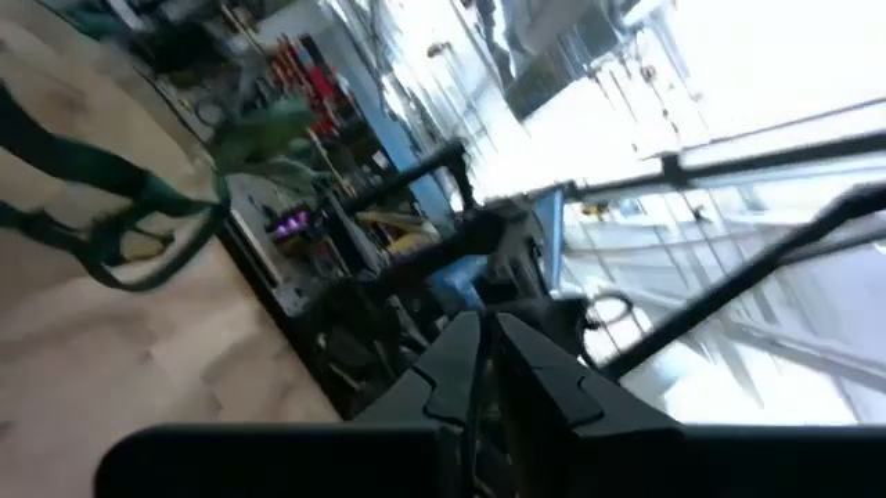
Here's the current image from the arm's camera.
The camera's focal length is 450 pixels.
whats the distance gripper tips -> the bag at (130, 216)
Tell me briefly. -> Straight-line range from the fingertips to the bag at (130, 216): 20.8 cm.
